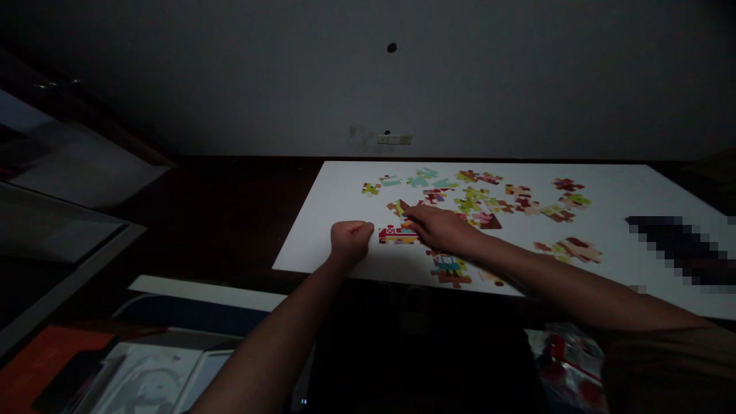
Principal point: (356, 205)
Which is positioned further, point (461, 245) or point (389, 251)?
point (389, 251)

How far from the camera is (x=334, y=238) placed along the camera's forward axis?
1.016 feet

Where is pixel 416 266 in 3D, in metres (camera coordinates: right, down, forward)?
(0.114, 0.155, 0.339)

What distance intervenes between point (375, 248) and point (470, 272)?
179 mm

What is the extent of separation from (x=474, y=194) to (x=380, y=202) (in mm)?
235

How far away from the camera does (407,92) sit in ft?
3.709

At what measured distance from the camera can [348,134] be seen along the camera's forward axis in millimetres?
1311

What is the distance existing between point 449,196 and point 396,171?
0.173m

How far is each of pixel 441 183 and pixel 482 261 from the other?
27.6 cm

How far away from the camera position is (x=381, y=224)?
1.328ft

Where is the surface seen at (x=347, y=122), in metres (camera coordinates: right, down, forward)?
(-0.064, -0.778, 1.278)

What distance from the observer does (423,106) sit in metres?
1.132

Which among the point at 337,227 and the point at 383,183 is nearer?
the point at 337,227

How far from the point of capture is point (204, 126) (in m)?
1.453

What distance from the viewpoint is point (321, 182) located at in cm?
52.1

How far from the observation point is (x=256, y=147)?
4.684 ft

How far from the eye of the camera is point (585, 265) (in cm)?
31.9

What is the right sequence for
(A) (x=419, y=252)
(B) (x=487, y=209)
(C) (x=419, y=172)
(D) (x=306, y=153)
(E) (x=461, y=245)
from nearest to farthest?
(E) (x=461, y=245), (A) (x=419, y=252), (B) (x=487, y=209), (C) (x=419, y=172), (D) (x=306, y=153)

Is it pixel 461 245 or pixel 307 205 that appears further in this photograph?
pixel 307 205

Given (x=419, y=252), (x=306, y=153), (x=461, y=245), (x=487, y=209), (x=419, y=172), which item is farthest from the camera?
(x=306, y=153)

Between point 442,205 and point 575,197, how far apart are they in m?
0.309

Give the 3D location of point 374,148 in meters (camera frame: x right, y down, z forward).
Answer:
(0.140, -0.571, 1.365)

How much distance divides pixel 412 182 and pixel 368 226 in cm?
27.6
